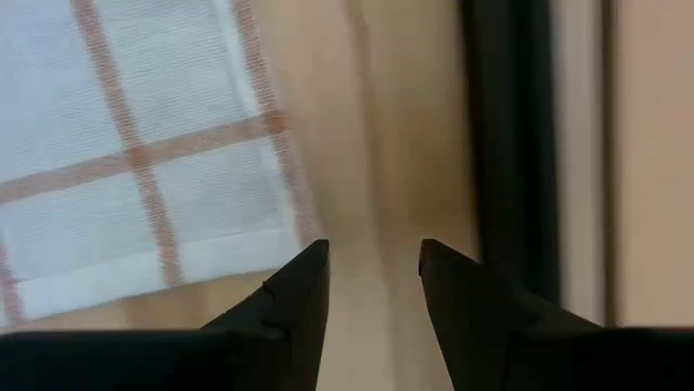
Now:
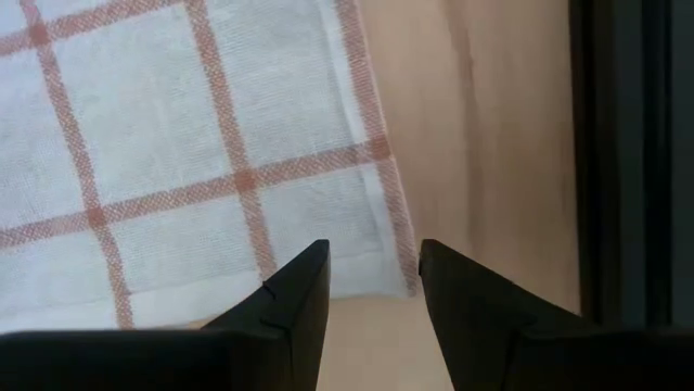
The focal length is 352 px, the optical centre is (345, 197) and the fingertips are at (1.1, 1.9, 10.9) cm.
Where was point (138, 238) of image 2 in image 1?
[24, 221]
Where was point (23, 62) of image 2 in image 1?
out of view
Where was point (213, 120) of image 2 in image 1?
[98, 93]
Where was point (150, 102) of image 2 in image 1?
[26, 72]
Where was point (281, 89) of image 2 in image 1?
[169, 60]
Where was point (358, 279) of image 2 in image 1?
[259, 255]
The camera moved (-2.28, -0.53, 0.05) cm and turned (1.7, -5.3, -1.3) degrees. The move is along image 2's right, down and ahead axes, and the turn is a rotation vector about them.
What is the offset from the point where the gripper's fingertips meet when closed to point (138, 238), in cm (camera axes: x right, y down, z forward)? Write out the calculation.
Match in image 1: (24, 221)
Lens distortion: small
Corrected for the turn = (24, 221) rotated by (-1.7, 5.3, 1.3) degrees = (78, 223)
Shift in x = 78 − 138 = -60 px
Pixels from centre = 78 − 345 = -267 px
Depth = (focal length × move right − pixels from centre × move ahead) ÷ shift = (352 × (-2.28) − (-267) × 0.05) ÷ (-60) = (-802.56 − (-13.35)) ÷ (-60) = -789.21 ÷ (-60) = 13.2 cm
Right of the camera = (x − centre x) × depth ÷ focal length = (138 − 345) × 13.2 ÷ 352 = -7.8 cm
Down from the camera = (y − centre y) × depth ÷ focal length = (238 − 197) × 13.2 ÷ 352 = 1.5 cm
From the fingertips = (right, down, depth) − fingertips = (-7.8, 1.5, 13.2) − (1.1, 1.9, 10.9) = (-8.9, -0.4, 2.3) cm
Would closing now pinch that exact spot? no
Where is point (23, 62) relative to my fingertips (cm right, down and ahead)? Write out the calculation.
Match in image 1: out of view, so can't triangulate
Depth by eye ≈ 12.1 cm
Right of the camera = (x − centre x) × depth ÷ focal length = (23 − 345) × 12.1 ÷ 352 = -11.1 cm
Down from the camera = (y − centre y) × depth ÷ focal length = (62 − 197) × 12.1 ÷ 352 = -4.6 cm
From the fingertips = (right, down, depth) − fingertips = (-11.1, -4.6, 12.1) − (1.1, 1.9, 10.9) = (-12.2, -6.5, 1.2) cm
Would closing now pinch that exact spot? no
